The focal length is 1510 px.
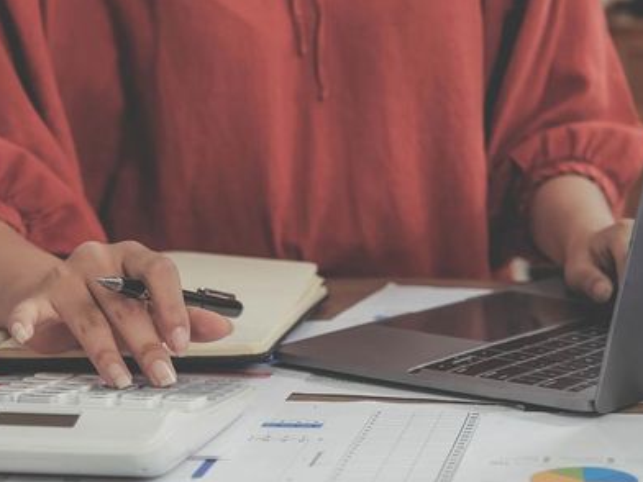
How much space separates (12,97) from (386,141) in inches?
13.4

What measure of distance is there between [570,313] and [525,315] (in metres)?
0.03

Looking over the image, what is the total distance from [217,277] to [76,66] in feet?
1.00

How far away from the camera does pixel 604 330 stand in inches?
39.9

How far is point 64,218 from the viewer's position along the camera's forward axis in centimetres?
116

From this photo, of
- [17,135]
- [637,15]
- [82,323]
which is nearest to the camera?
[82,323]

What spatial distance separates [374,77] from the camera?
4.34 ft

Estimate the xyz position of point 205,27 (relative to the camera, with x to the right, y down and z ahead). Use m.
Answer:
(-0.10, -0.18, 1.26)

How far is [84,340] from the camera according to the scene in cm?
85

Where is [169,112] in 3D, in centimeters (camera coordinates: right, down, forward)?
(-13, -11, 130)

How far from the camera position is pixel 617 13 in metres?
3.22

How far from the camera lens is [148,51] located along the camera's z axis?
1291 millimetres

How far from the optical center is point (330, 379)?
35.8 inches

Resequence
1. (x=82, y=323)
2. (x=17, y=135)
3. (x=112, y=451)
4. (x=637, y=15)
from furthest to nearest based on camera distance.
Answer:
(x=637, y=15) → (x=17, y=135) → (x=82, y=323) → (x=112, y=451)

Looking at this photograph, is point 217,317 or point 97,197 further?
point 97,197

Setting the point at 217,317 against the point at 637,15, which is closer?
the point at 217,317

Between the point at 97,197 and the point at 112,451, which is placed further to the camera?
the point at 97,197

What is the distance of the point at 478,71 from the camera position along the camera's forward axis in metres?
1.37

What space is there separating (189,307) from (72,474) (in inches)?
8.4

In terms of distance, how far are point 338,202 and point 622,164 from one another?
249 mm

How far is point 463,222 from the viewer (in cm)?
137

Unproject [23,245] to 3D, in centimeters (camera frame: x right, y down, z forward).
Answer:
(-21, 0, 106)

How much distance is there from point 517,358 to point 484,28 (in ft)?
1.82
